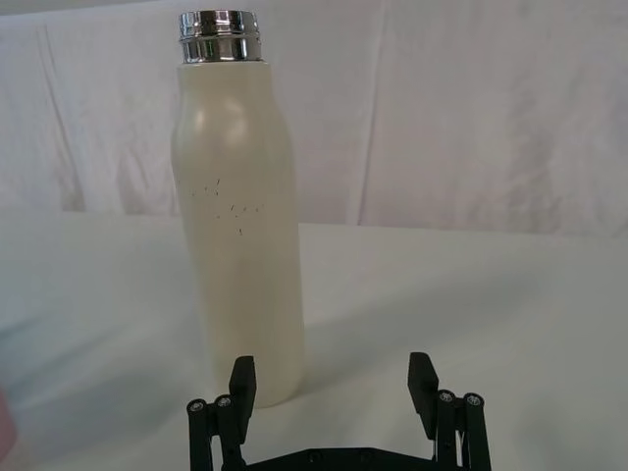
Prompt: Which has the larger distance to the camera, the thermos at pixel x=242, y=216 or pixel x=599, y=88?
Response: Pixel x=599, y=88

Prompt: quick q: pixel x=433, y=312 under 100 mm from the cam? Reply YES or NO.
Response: NO

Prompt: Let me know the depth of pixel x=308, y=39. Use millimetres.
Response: 506 mm

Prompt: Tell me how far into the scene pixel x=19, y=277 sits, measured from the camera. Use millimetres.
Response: 434 mm

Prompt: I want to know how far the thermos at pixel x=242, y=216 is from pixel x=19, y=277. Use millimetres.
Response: 383 mm

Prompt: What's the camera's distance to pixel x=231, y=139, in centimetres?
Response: 18.7 cm

